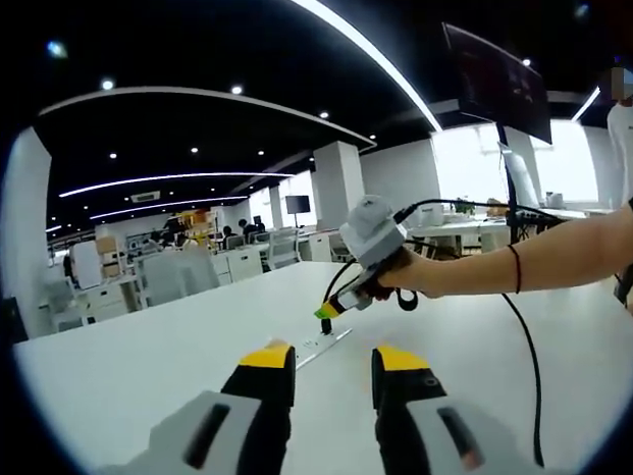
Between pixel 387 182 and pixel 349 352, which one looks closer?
pixel 349 352

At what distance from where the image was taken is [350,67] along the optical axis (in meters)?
2.189

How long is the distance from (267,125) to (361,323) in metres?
4.039

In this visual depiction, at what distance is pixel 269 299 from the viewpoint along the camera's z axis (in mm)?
583

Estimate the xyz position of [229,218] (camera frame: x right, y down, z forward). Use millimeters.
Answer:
(-2601, -574, 6074)

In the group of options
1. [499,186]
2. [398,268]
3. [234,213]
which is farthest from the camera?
[234,213]

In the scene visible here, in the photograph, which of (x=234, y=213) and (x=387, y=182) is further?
(x=234, y=213)

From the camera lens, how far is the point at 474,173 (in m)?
3.432

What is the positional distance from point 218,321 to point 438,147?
16.562 feet

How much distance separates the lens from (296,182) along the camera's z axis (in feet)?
18.680

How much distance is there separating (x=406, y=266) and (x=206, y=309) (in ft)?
1.828

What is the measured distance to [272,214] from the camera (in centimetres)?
561.3

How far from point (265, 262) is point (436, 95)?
12.250ft

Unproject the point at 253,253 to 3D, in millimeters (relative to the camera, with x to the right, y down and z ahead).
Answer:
(-712, 174, 2346)

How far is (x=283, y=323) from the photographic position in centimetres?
41.7

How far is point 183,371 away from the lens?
24.7 centimetres

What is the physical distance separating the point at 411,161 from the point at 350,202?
1.906 meters

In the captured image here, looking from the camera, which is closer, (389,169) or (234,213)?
(389,169)

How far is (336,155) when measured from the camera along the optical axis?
4186 mm

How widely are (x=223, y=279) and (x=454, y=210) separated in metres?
3.043

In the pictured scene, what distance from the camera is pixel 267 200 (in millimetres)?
5643

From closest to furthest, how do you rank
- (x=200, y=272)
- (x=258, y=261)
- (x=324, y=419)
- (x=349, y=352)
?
(x=324, y=419) → (x=349, y=352) → (x=200, y=272) → (x=258, y=261)

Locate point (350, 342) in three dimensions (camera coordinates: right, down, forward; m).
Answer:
(0.052, 0.168, 0.310)
